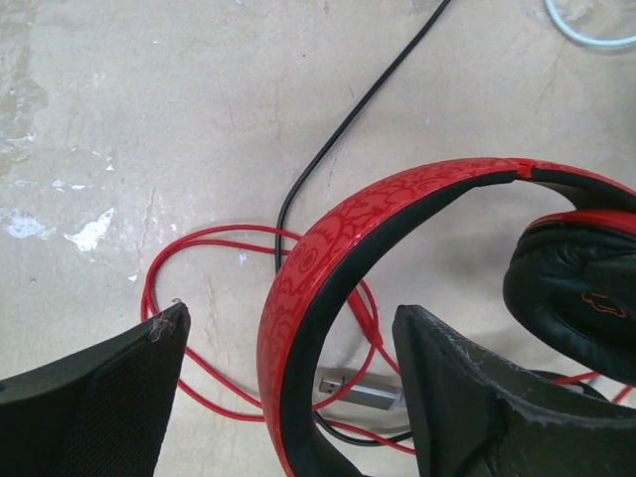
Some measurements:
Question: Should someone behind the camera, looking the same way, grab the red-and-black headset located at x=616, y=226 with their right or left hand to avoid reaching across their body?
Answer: right

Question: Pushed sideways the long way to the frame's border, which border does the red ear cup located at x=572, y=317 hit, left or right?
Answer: left

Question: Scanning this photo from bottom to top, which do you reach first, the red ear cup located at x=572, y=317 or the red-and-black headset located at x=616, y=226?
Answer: the red ear cup

